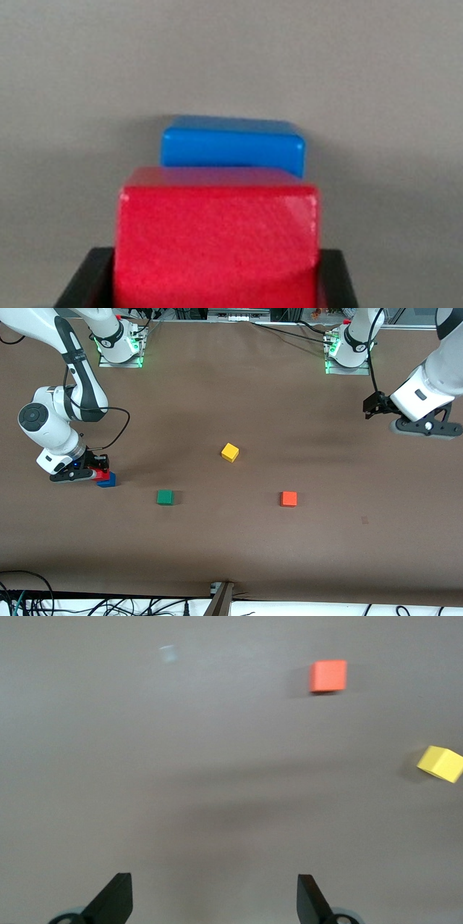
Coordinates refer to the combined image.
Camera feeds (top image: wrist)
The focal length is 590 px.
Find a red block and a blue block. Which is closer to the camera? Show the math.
Red block: pixel (216, 281), depth ~ 13.9 cm
Blue block: pixel (234, 144), depth ~ 20.2 cm
Comparison: 13.9 < 20.2
Closer to the camera: red block
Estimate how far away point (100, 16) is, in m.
0.24
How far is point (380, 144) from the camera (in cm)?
25.2
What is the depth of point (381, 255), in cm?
25.4
